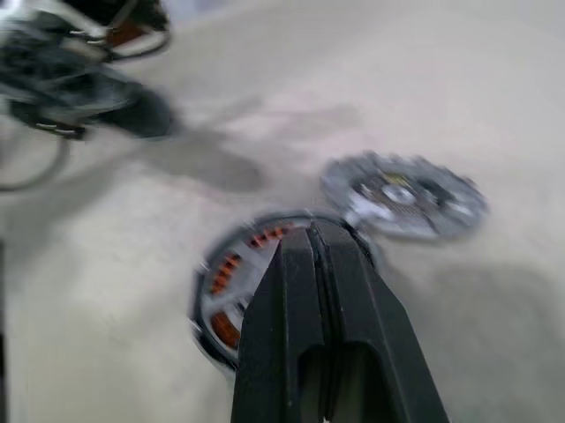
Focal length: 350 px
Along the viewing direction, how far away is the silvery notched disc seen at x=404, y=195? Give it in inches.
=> The depth is 7 in.
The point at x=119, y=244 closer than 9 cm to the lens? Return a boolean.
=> False
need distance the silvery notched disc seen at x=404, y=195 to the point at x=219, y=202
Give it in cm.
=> It comes to 10 cm.
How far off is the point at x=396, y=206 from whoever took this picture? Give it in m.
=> I'd say 0.16 m.
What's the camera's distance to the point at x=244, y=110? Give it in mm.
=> The camera is 273 mm from the point at x=244, y=110.
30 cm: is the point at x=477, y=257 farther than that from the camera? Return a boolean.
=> False
